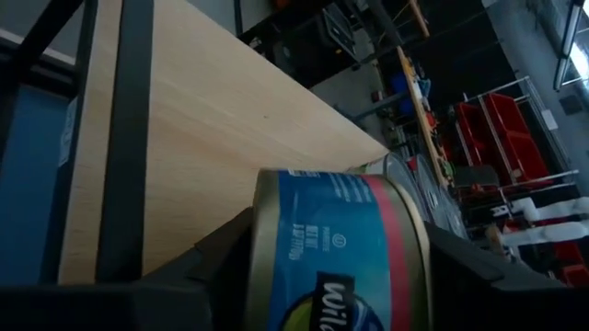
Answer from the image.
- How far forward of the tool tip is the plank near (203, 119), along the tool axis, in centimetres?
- 5.3 centimetres
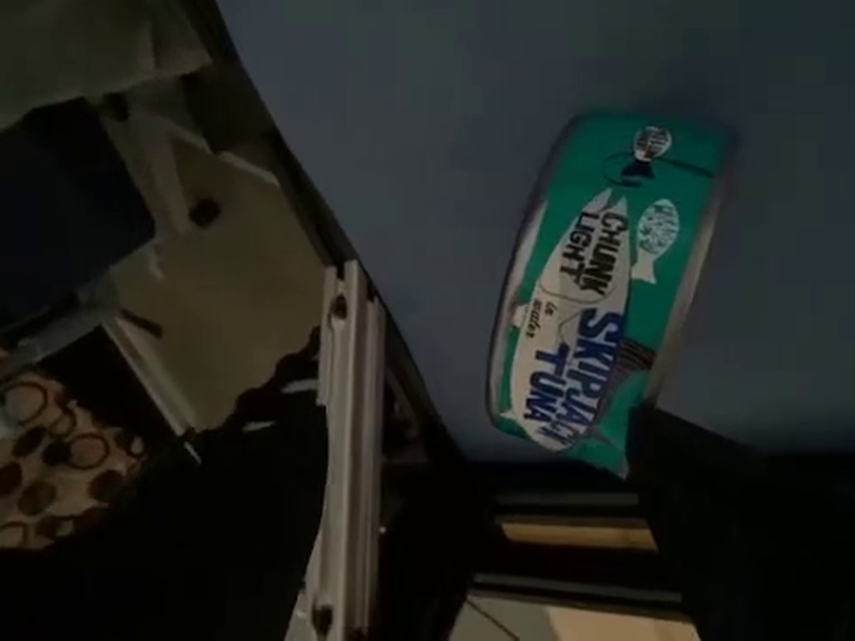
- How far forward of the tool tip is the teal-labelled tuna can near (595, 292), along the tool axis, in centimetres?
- 1.8 centimetres
